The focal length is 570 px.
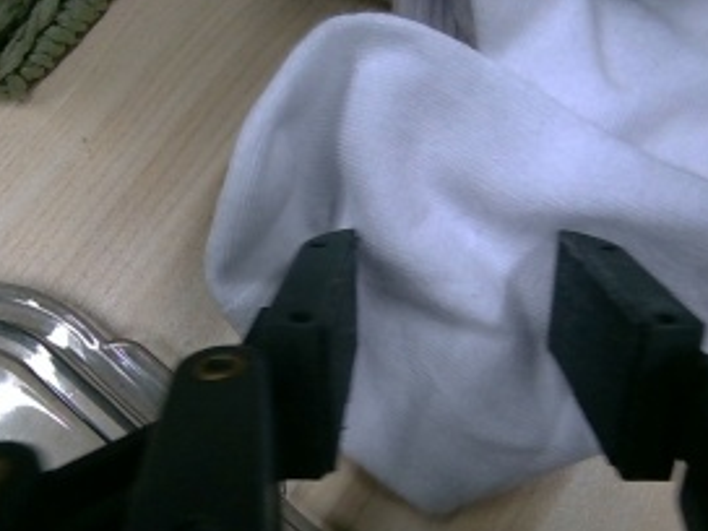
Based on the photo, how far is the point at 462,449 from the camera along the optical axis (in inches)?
3.66

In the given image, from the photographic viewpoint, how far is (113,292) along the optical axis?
0.12m

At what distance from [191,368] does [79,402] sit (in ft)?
0.18

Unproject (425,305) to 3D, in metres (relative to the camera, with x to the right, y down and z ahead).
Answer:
(0.012, 0.007, 0.093)

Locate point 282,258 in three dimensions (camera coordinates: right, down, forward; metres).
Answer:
(-0.012, -0.001, 0.099)

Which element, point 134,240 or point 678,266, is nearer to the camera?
point 678,266

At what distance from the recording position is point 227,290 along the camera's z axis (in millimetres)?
95

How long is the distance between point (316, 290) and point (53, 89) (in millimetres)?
85

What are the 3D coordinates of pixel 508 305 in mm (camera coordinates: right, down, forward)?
(26, 7, 91)

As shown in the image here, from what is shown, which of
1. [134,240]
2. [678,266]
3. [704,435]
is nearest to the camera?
[704,435]

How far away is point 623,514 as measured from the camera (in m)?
0.10

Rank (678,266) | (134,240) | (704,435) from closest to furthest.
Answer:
1. (704,435)
2. (678,266)
3. (134,240)

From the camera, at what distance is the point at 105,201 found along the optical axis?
120mm

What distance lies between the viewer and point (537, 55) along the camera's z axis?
9.4cm

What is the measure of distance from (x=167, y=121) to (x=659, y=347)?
0.343 feet

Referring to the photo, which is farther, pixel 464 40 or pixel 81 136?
pixel 81 136

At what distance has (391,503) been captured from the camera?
0.11 meters

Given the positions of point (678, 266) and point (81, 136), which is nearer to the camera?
point (678, 266)

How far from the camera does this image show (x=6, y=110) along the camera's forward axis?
4.91 inches

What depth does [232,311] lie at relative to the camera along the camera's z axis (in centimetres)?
9.6

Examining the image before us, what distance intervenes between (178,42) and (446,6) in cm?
6.0

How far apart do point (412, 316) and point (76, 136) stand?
0.08 metres

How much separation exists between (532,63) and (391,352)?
0.06 metres
